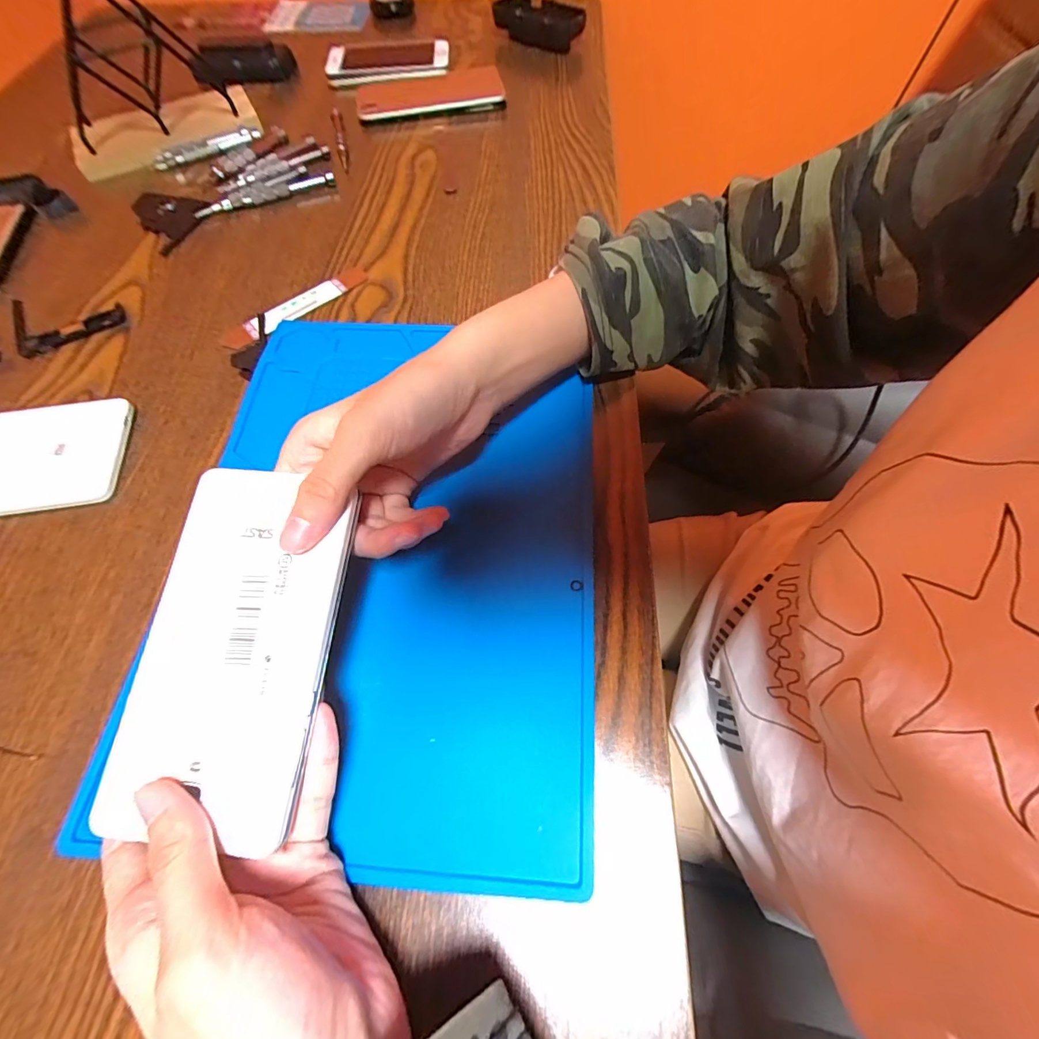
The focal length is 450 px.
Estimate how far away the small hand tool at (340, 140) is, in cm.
44.6
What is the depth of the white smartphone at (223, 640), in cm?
18.2
